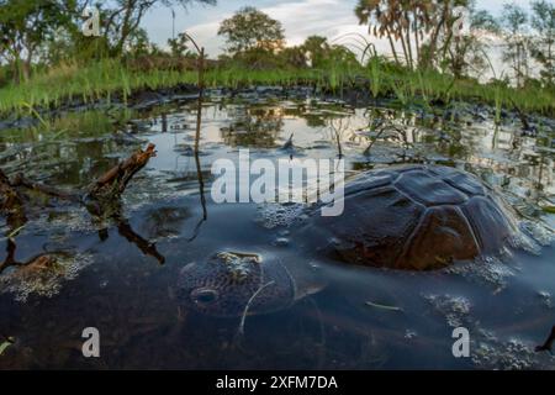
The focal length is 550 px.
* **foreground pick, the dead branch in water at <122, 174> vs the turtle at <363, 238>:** the turtle
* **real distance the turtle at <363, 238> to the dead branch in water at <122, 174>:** 390 millimetres
